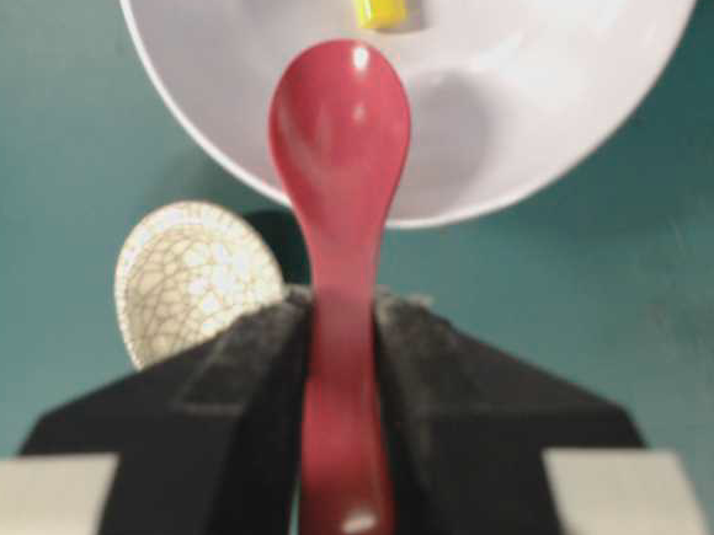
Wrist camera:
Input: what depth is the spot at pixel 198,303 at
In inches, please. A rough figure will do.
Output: 12 inches
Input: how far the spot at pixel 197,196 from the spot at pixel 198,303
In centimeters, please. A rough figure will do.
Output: 4 centimeters
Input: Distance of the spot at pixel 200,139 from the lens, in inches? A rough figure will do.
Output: 9 inches
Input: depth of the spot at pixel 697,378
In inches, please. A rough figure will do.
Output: 11 inches
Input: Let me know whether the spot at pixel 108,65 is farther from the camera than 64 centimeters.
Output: no
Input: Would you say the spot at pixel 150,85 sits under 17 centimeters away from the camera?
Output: no
